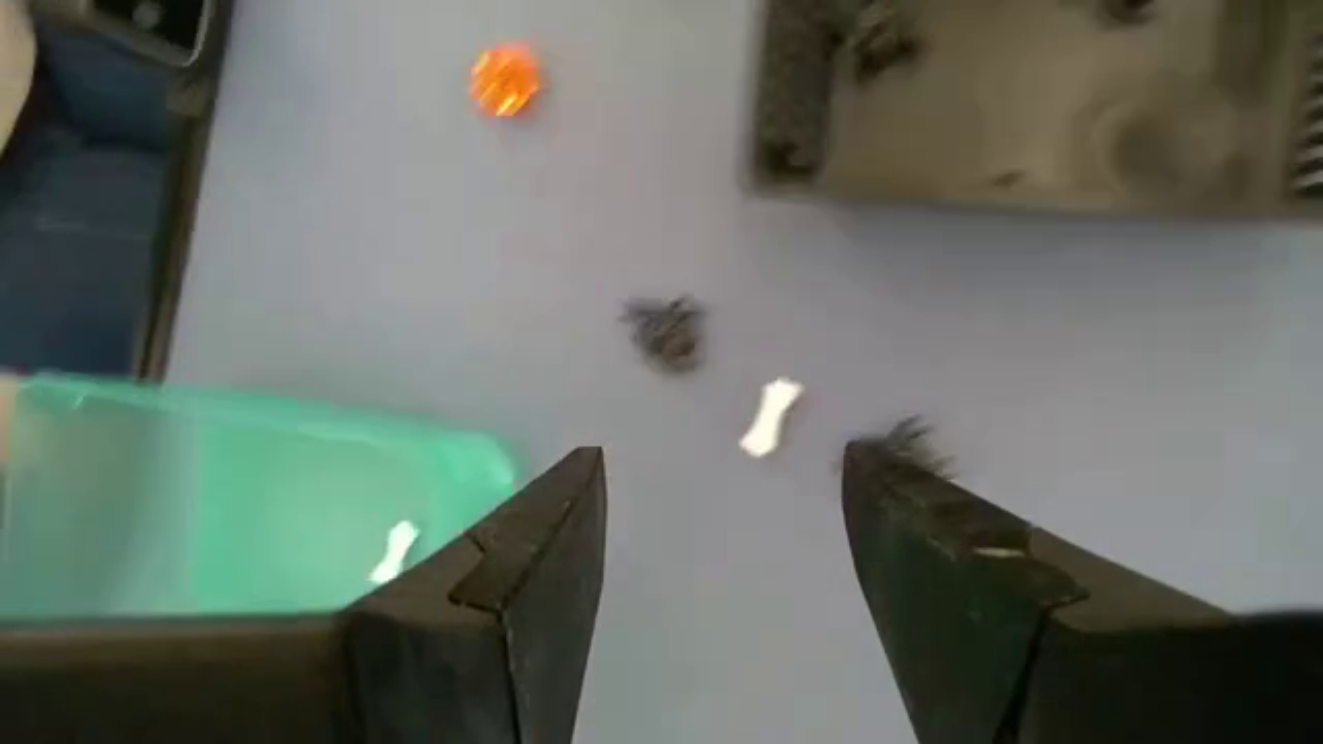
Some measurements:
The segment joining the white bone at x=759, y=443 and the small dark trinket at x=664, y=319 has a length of fifty-four millimetres.
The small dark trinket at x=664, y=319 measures twenty-four millimetres across.
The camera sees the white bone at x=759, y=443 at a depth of two hundred twenty-six millimetres.
